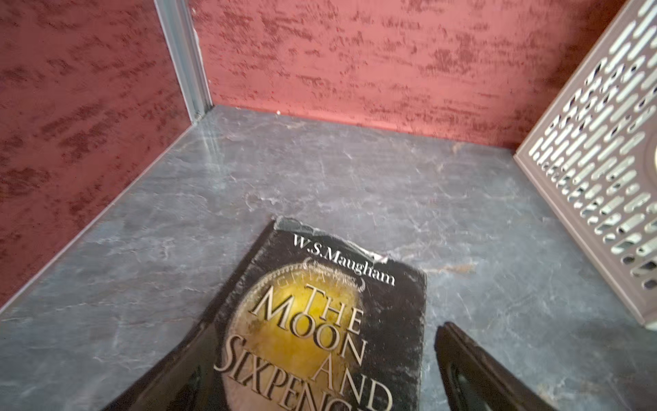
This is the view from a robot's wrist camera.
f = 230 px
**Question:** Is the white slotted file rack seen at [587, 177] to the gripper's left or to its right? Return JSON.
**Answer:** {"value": "right"}

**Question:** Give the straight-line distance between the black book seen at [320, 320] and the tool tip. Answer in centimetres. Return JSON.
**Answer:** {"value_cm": 7.4}

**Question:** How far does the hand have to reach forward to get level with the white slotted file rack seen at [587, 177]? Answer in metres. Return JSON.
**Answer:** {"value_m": 0.190}

